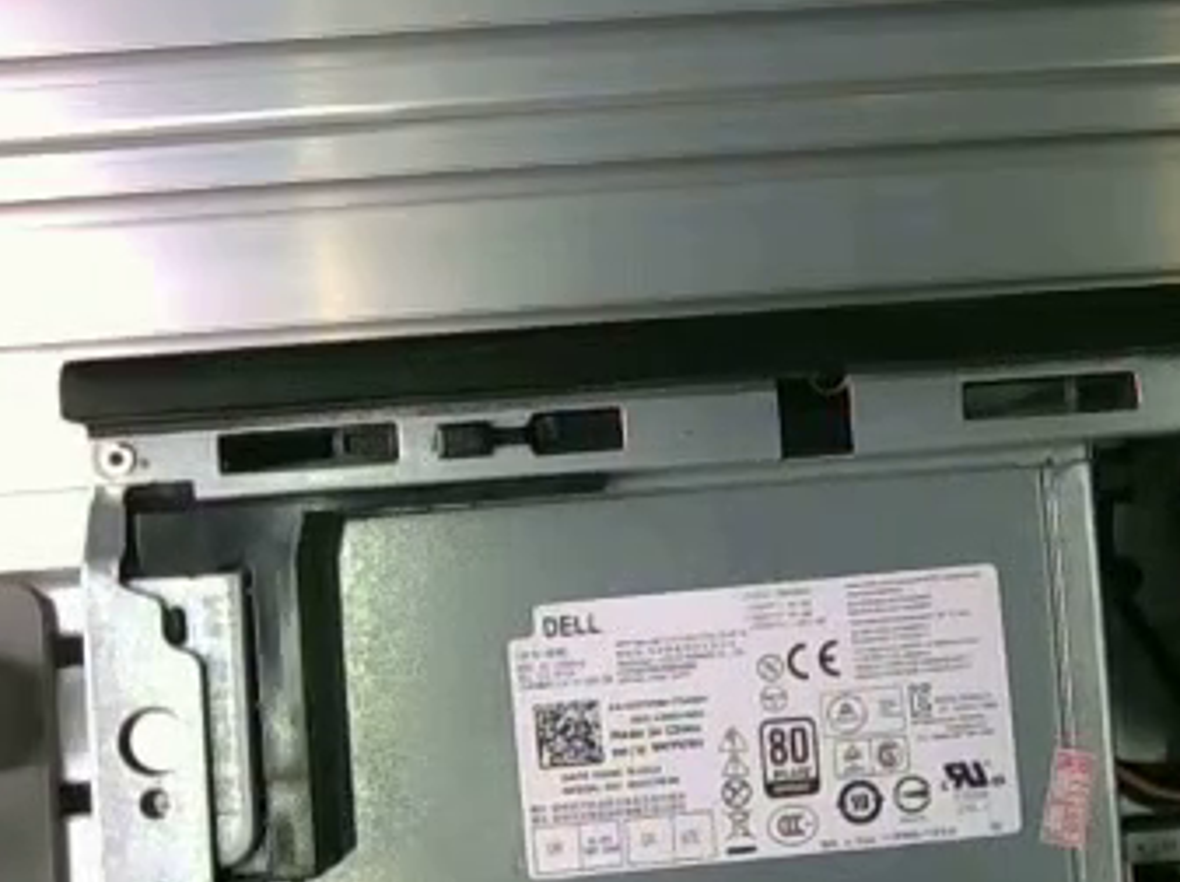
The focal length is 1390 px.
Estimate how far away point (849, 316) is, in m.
0.21
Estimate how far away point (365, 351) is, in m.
0.21
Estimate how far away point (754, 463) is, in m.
0.21
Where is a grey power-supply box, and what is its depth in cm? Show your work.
Position in the image: (674, 726)
Edge pixels: (346, 756), (1104, 697)
Apparent size = √((1104 - 346)² + (756 - 697)²) = 760 px
Real size ≈ 11.8 cm
Distance = focal length × real size / apparent size = 1390 × 11.8 / 760 = 21.6 cm
